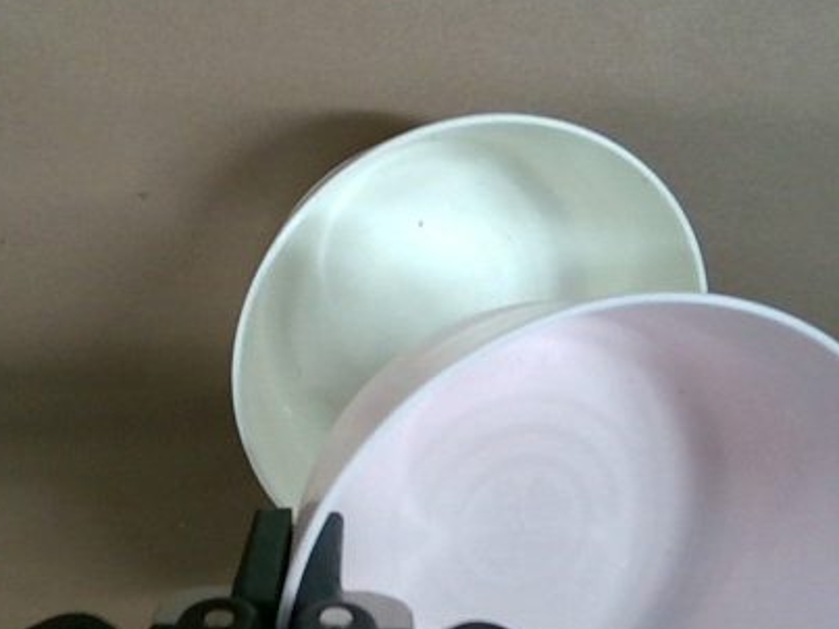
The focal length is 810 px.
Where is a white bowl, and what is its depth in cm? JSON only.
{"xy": [469, 215], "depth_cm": 21.8}
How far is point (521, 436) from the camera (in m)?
0.18
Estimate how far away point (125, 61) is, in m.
0.19
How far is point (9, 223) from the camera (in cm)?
19.8
